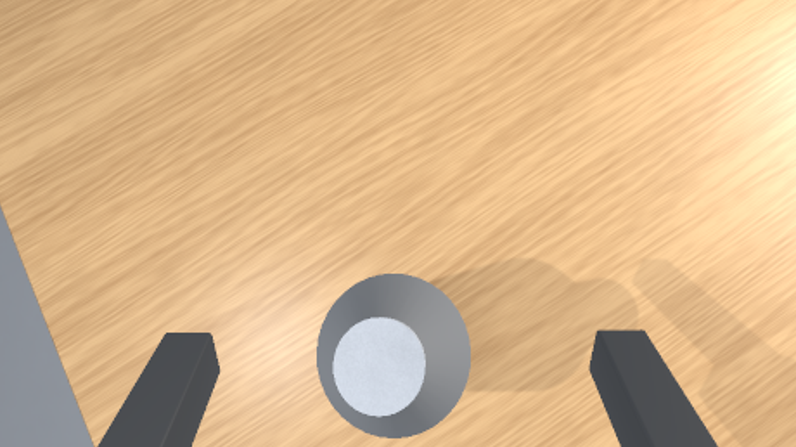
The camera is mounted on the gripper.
**which direction should the robot hand go, and how much, to face the bottle straight on
I need it in cm.**
To face the bottle head-on, the hand should translate 0.2 cm to the left and 5.2 cm down.

**Tell me whether the spot at pixel (668, 110) is left or right of the end effector.**
With the gripper as reference, the spot at pixel (668, 110) sits to the right.

**Is the spot at pixel (732, 194) inside 68 cm of the manipulator's finger tips?**
yes

